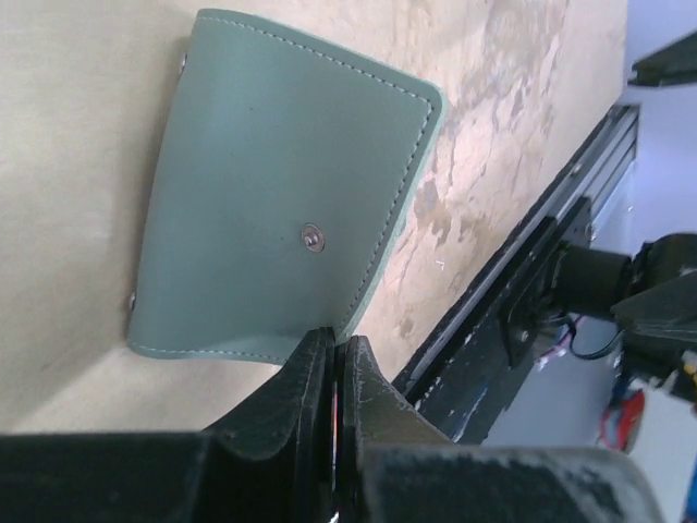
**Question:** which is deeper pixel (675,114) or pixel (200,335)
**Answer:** Pixel (675,114).

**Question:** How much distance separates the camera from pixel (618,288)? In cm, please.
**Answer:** 39 centimeters.

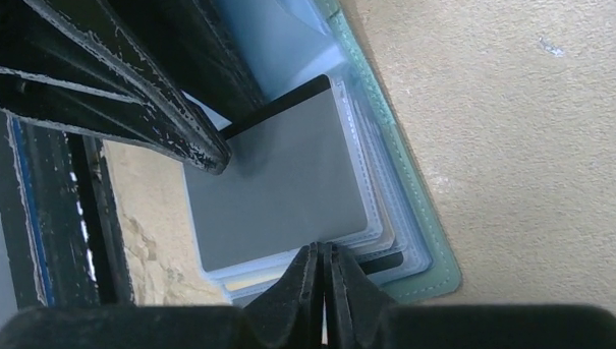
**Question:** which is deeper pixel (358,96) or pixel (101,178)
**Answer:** Pixel (101,178).

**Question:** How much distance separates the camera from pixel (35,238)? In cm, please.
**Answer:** 32 centimeters.

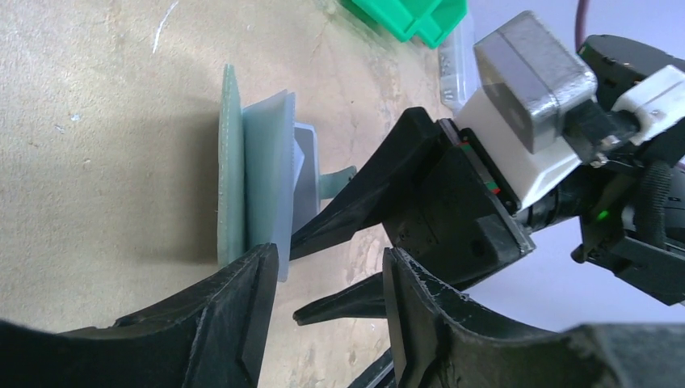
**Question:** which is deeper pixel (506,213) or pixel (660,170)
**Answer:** Pixel (660,170).

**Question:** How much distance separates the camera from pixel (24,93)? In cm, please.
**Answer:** 13 centimeters.

